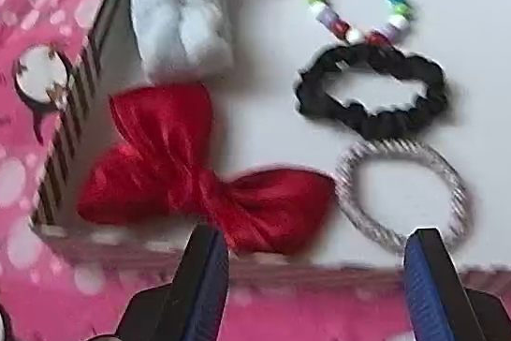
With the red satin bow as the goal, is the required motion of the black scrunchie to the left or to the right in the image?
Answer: left
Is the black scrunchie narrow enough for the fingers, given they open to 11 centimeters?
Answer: yes
